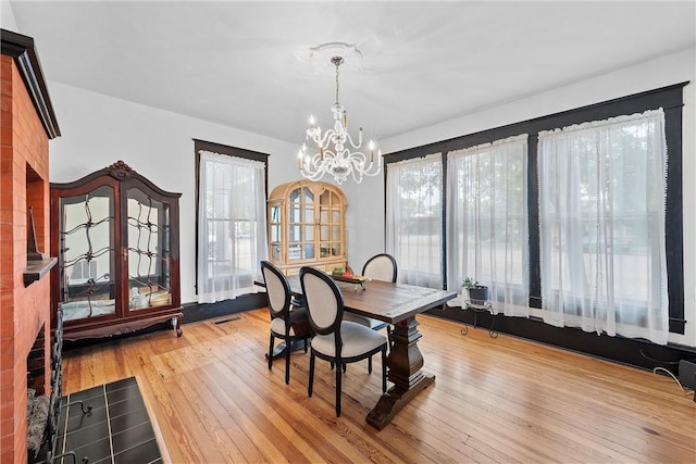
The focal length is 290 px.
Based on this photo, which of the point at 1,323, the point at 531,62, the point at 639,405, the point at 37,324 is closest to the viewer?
the point at 1,323

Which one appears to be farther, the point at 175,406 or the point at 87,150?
the point at 87,150

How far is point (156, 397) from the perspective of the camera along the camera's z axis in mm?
2184

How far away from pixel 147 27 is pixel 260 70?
834 millimetres

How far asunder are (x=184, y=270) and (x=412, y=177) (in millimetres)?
3391

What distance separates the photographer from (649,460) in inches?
63.1

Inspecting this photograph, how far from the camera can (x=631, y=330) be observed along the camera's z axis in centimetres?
261

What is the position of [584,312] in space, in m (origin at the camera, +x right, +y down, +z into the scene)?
(2.27, 0.77, 2.82)

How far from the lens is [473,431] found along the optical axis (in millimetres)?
1819

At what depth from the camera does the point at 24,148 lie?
1.38m

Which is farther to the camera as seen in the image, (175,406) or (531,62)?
(531,62)

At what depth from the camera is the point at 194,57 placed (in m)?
2.42

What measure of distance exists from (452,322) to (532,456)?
233 cm

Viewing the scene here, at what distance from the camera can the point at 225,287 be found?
404 centimetres

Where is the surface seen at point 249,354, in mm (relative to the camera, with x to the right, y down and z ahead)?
(-973, 1215, 2902)

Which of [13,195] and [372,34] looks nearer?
[13,195]

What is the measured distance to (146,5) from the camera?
6.08ft

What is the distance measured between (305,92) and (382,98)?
33.2 inches

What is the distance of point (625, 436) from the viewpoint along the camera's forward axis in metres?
1.78

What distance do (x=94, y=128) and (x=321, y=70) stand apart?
2.56 metres

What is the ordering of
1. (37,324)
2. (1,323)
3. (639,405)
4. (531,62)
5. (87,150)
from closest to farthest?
1. (1,323)
2. (37,324)
3. (639,405)
4. (531,62)
5. (87,150)

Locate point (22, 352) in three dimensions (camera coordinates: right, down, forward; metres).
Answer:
(-1.43, 0.53, 1.28)

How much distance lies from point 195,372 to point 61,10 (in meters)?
2.79
